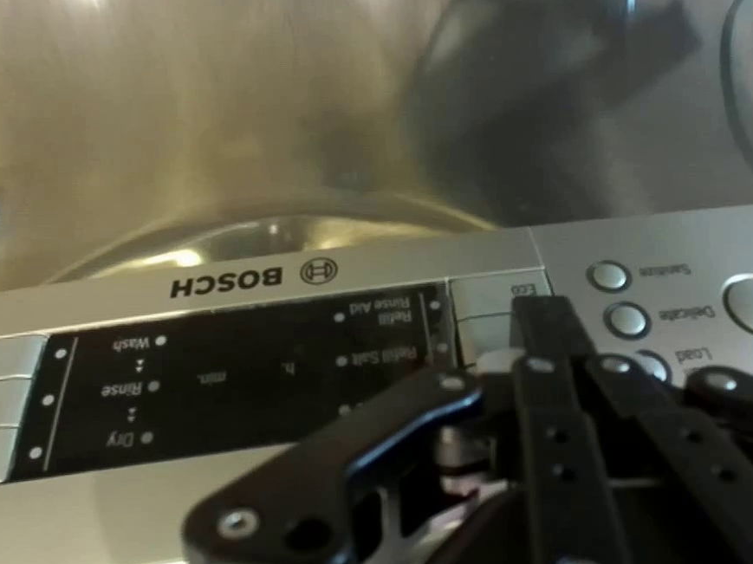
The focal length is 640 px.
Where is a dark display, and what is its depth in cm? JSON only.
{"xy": [220, 381], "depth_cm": 17.5}
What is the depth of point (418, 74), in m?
0.341
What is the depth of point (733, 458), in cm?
9.2
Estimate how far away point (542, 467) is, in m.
0.090
